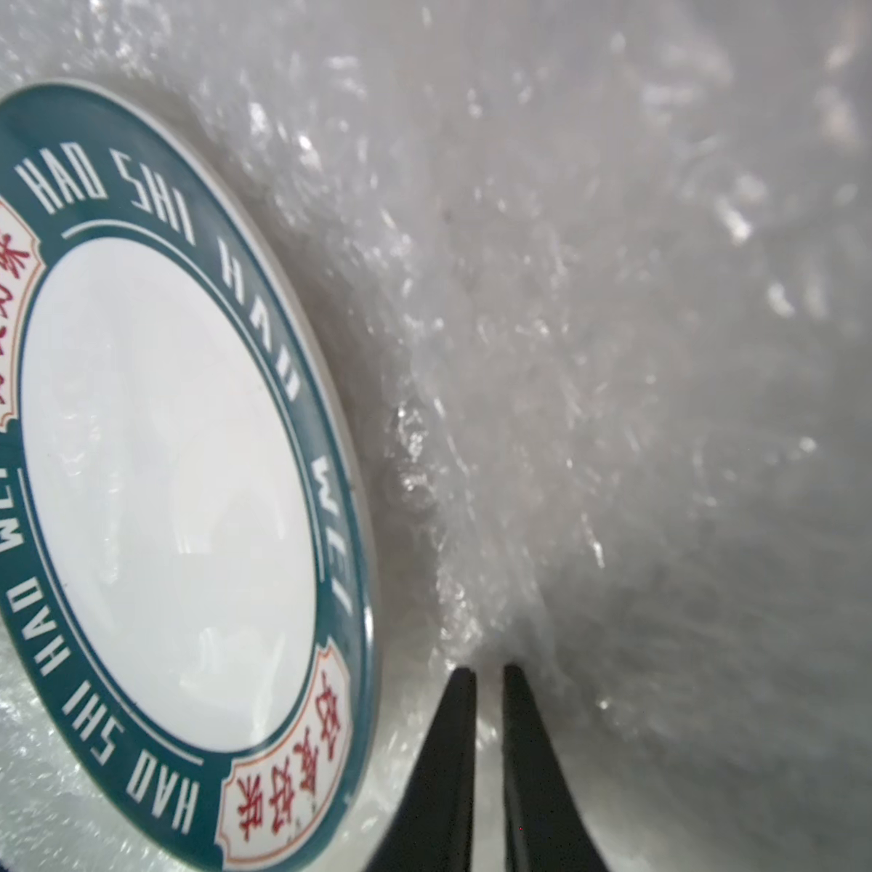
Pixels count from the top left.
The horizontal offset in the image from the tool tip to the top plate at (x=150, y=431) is 9.3 centimetres to the left.
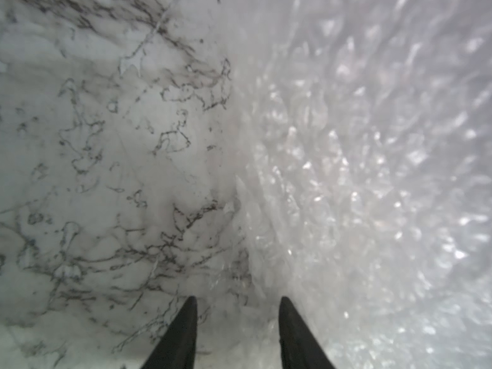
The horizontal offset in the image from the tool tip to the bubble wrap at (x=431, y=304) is 9.6 centimetres to the right.
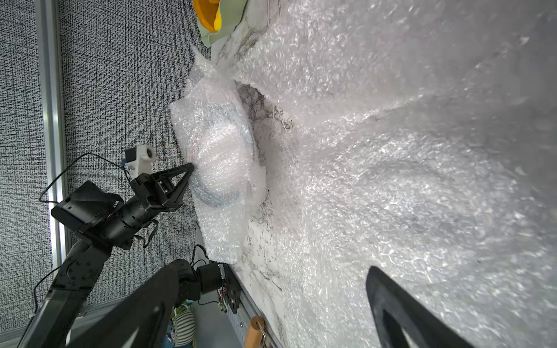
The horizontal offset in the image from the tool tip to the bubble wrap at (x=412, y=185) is 12.3 centimetres to the right.
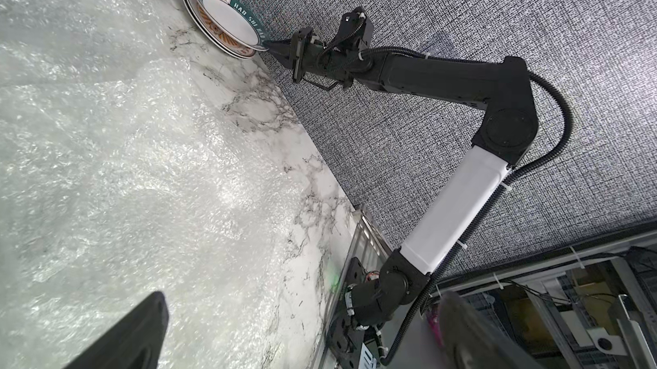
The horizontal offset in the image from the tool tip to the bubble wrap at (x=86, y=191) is 19.4 centimetres to the left.
